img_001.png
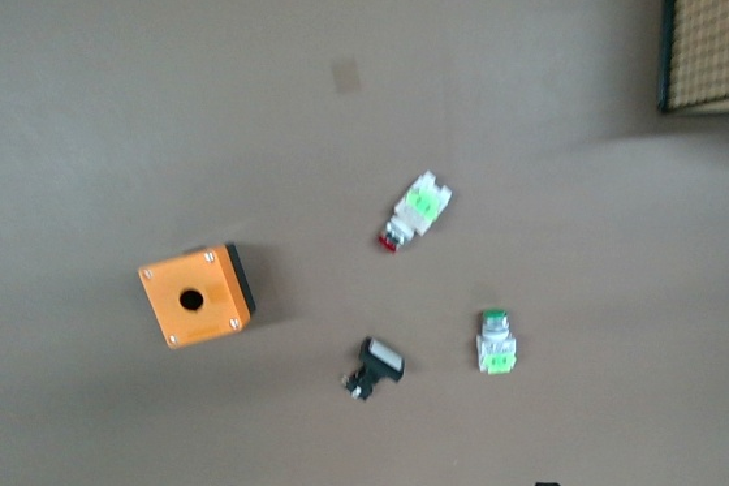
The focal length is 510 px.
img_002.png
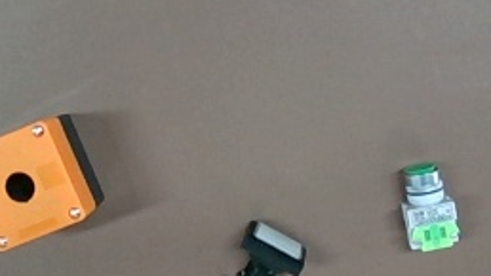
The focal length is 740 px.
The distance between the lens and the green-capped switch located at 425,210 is fifty-six centimetres.
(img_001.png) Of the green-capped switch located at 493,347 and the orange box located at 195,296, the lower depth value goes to the orange box.
